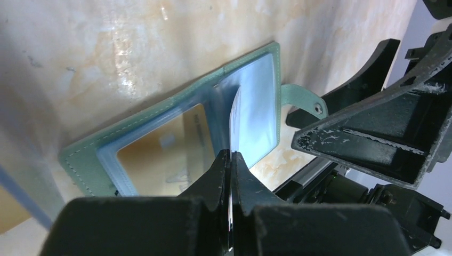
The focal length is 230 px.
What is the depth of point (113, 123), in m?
0.114
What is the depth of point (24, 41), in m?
0.081
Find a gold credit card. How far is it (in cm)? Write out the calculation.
Pixel: (165, 160)
Edge pixels: (132, 181), (209, 136)
Size in the image = sqrt((209 - 132)**2 + (181 - 136)**2) = 89 px
Actual size ~ 5.7 cm
Depth = focal length * actual size / size in the image = 230 * 5.7 / 89 = 14.7 cm
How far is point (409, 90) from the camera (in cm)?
13.5
